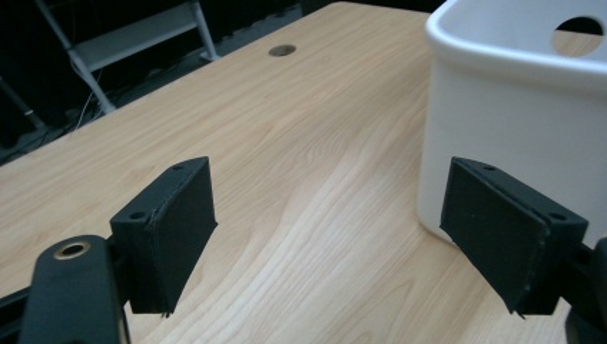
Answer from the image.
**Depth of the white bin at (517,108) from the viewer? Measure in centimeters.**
13.8 centimeters

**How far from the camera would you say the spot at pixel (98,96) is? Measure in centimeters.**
173.9 centimeters

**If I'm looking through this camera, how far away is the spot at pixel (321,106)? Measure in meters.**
0.397 meters

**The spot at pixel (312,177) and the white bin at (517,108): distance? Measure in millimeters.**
194 millimeters

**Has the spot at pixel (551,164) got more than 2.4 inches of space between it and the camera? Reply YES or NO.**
YES

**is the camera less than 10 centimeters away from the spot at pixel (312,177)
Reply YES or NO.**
NO

